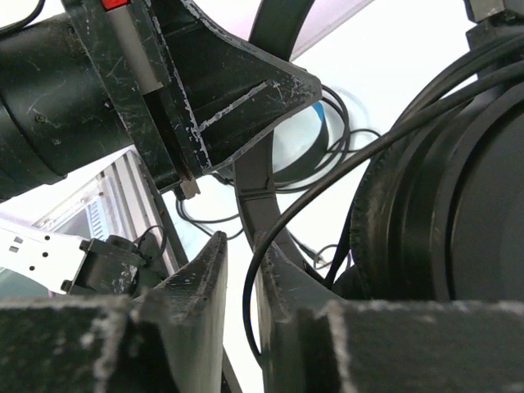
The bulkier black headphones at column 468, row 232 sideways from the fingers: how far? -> Right 5.5cm.
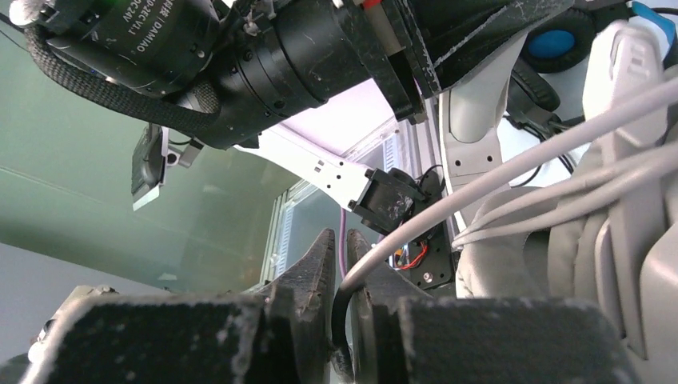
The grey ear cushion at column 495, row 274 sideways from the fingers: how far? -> Right 6.7cm.
